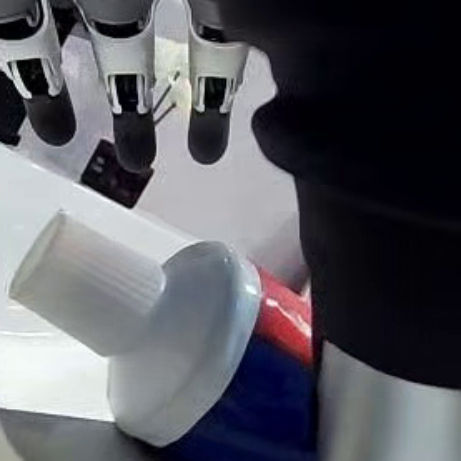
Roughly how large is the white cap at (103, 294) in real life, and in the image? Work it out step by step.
True span ≈ 3.1 cm
Edges: (29, 252), (146, 319)
Span in the image = √((146 - 29)² + (319 - 252)²) = 135 px
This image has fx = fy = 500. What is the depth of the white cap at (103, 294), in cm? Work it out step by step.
Depth = focal length × true span / span in the image = 500 × 3.1 / 135 = 11.5 cm
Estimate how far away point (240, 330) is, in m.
0.103
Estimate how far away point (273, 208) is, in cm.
65.1
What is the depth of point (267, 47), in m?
0.060
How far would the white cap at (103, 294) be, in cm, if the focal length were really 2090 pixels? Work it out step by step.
Depth = focal length × true span / span in the image = 2090 × 3.1 / 135 = 48.0 cm
